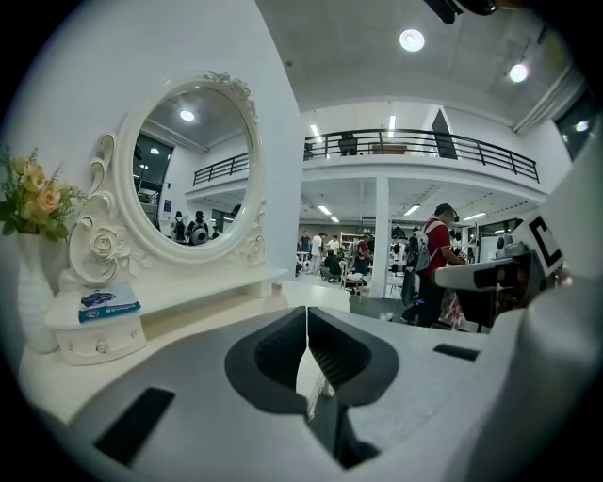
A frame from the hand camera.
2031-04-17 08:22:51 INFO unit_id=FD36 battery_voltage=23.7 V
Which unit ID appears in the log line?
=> FD36
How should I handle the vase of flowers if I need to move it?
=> Hold the white vase upright around its body and lift it slowly so the flowers don't get knocked or tip it over.
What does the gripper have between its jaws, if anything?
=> A thin, pale object, hard to identify
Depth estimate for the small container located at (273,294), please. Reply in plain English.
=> Along the camera's viewing axis, the small container located at (273,294) is 15.2 in out.
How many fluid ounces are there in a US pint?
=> 16 US fluid ounces
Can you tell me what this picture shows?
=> A wide-angle view over a gripper shows a cream dressing table with an ornate oval mirror and a vase of flowers, in a large white room with people and a railed balcony in the background.
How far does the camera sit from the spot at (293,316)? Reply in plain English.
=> The camera is separated from the spot at (293,316) by 3.4 in.
